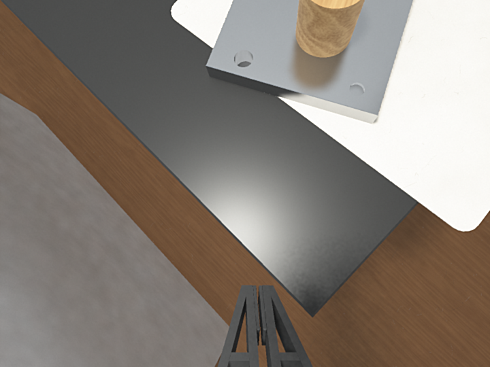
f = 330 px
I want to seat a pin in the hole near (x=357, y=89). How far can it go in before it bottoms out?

0.3 cm

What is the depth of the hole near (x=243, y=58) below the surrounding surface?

1.8 cm

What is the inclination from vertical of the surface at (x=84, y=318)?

0 deg

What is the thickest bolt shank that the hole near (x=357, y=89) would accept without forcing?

1.2 cm

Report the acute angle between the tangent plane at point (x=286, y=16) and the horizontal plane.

0 deg

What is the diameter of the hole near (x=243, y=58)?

1.7 cm

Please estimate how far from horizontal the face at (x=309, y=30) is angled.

90 deg

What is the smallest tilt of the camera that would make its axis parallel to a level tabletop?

77 deg

